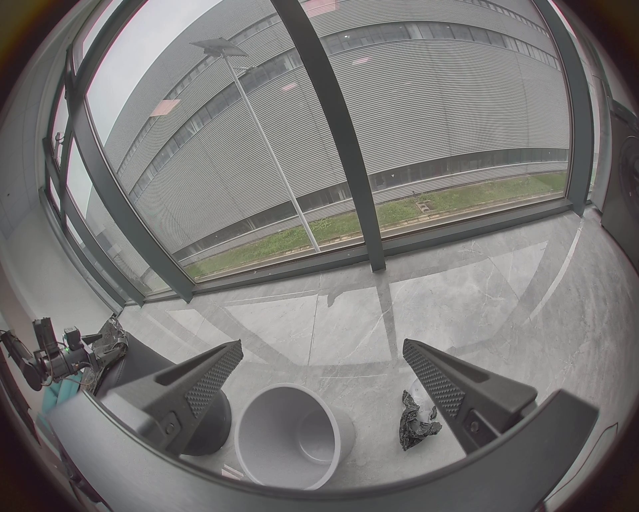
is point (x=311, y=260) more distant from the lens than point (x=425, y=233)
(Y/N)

Y

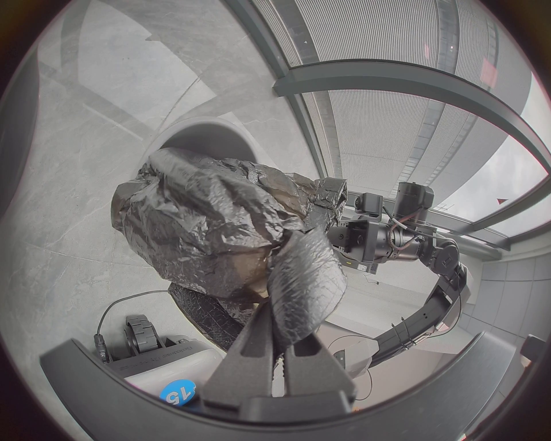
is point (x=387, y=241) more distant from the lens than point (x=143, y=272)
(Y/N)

N

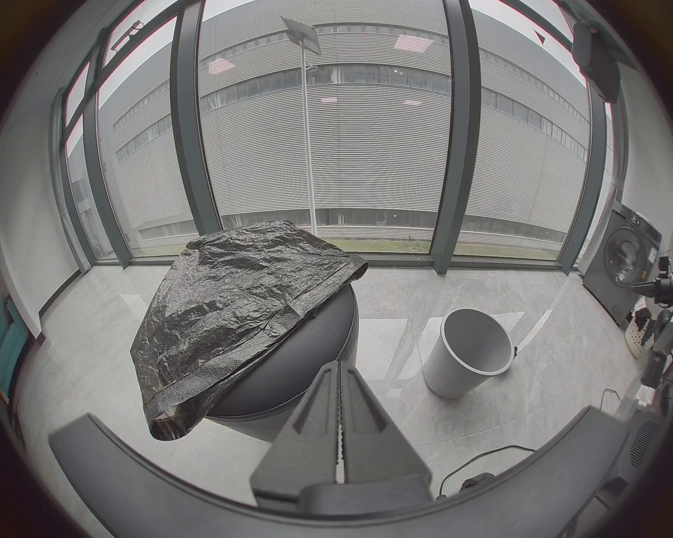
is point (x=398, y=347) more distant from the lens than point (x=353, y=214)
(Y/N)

N

